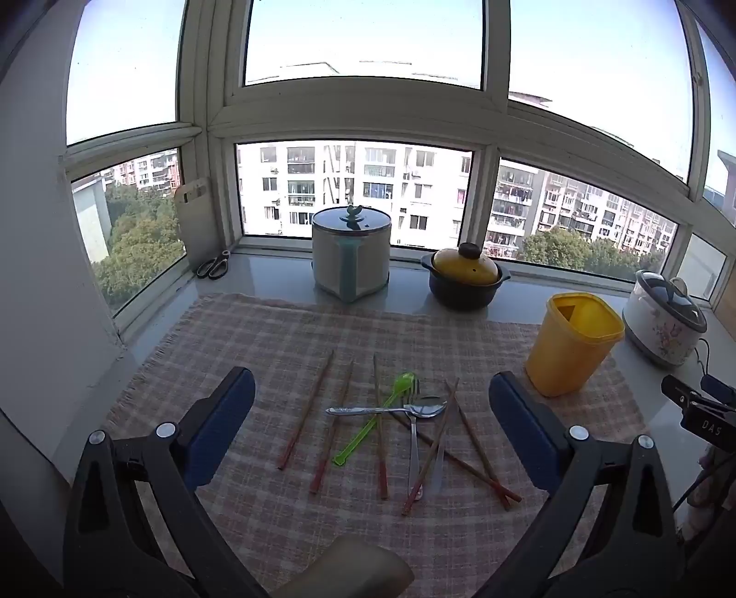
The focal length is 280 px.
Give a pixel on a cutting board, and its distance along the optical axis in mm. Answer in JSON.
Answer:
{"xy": [193, 221], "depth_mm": 616}

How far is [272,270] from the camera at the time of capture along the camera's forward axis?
687 millimetres

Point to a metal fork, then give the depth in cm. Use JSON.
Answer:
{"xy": [414, 442], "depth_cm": 32.5}

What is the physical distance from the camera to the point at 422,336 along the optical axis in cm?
50.6

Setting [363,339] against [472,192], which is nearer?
[363,339]

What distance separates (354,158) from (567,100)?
2.008ft

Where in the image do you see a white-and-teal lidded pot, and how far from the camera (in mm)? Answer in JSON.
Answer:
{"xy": [352, 253], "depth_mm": 502}

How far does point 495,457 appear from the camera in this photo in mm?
300

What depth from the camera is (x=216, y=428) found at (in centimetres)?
7.6

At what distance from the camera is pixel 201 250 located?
26.19 inches

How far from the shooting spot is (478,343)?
49.0 centimetres

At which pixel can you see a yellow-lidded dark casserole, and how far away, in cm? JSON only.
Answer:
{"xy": [465, 276], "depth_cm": 53.6}

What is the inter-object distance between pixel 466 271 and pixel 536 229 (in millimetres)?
345

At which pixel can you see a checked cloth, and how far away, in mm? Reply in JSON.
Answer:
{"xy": [276, 331], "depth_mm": 495}

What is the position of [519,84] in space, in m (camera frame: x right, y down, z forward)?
(0.374, -0.511, 0.489)

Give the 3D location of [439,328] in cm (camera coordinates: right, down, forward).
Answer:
(13.4, 7.2, 52.8)

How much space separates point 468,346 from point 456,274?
14.5cm

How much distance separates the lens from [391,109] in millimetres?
531

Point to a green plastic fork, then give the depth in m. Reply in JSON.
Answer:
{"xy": [357, 442], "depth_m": 0.323}

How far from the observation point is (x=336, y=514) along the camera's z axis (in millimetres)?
241

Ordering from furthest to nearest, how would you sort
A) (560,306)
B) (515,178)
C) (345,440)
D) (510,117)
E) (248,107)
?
(515,178) > (248,107) > (510,117) > (560,306) > (345,440)

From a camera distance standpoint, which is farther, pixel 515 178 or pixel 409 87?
pixel 515 178

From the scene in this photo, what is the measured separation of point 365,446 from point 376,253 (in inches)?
14.32
